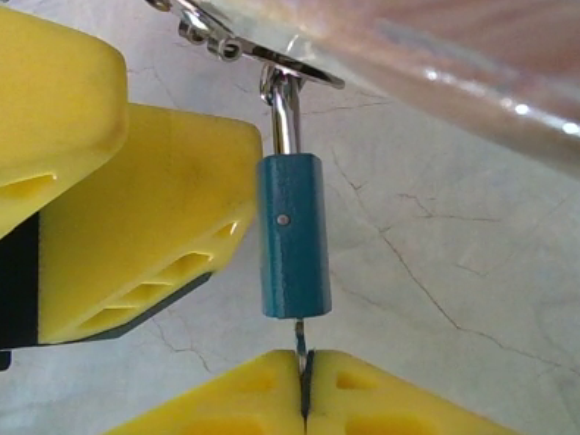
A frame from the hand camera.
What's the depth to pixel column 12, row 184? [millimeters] roughly 71 mm
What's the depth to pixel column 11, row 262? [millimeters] roughly 129 mm
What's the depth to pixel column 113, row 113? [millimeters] roughly 71 mm
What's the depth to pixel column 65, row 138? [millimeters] roughly 68 mm
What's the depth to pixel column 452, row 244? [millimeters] roughly 127 mm
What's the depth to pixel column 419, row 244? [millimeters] roughly 134 mm
